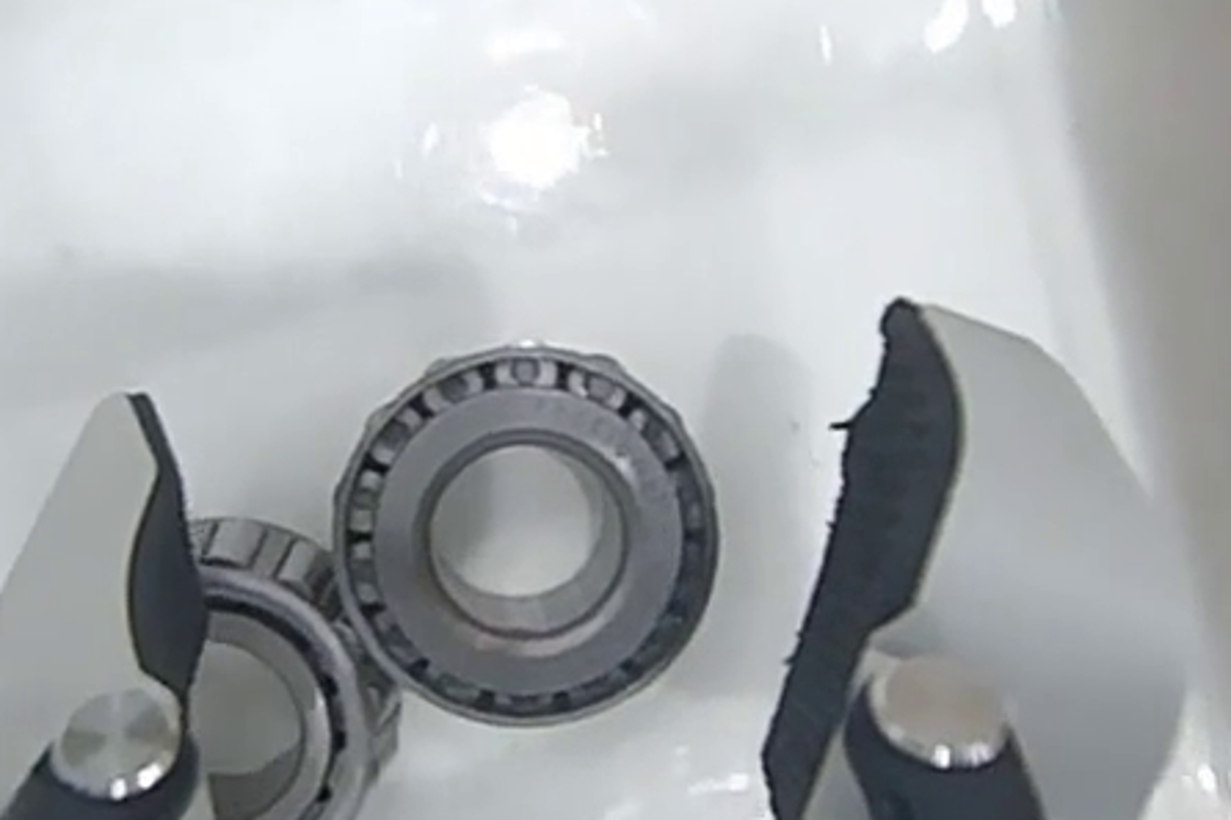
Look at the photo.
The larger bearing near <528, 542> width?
3.8 cm
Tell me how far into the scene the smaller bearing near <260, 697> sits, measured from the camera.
13.0 cm
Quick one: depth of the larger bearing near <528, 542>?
13.8 cm
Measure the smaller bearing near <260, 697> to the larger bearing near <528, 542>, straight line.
3.1 cm
